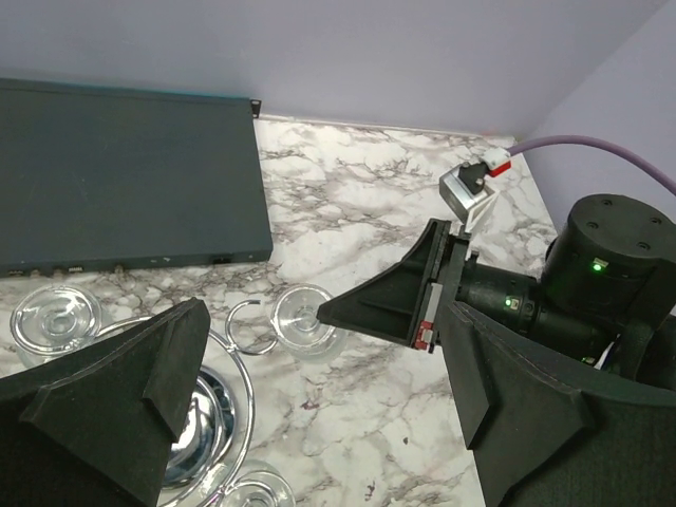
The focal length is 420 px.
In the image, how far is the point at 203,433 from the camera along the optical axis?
1.632 ft

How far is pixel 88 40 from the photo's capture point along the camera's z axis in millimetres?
566

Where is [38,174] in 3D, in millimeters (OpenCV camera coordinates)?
(-394, -109, 532)

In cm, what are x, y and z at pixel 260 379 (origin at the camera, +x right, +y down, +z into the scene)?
(-10.9, 16.2, 55.4)

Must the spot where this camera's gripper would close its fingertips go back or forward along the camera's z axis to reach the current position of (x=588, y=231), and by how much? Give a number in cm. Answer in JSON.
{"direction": "forward", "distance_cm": 8.3}

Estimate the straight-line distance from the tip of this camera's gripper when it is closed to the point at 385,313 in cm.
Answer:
17.8

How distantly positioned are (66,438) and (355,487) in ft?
1.753

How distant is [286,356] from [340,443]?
0.136 metres

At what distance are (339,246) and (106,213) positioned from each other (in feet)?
1.114

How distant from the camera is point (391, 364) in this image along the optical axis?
24.48 inches

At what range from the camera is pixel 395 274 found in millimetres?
327

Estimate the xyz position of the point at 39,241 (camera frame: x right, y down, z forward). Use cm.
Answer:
(-36.8, -2.1, 49.9)

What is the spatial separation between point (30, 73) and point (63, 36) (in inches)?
3.56

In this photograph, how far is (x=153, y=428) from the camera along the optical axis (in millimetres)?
109

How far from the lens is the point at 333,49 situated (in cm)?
65.6

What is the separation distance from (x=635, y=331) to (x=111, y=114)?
0.676m

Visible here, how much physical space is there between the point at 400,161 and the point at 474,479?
55.9 cm

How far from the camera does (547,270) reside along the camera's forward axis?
269 mm

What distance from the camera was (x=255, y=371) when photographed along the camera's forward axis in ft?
1.824

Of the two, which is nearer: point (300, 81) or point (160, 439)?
point (160, 439)

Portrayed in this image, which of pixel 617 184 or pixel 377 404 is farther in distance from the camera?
pixel 617 184

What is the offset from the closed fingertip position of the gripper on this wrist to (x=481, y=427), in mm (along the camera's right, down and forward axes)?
(45, 27, -37)

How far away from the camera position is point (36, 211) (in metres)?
0.512

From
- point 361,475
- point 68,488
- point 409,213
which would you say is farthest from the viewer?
point 409,213

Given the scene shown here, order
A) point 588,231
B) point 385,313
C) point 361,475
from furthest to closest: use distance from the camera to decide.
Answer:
point 361,475 → point 385,313 → point 588,231

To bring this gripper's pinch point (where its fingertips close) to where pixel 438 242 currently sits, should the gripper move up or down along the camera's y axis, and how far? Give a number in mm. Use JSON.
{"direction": "up", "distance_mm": 31}
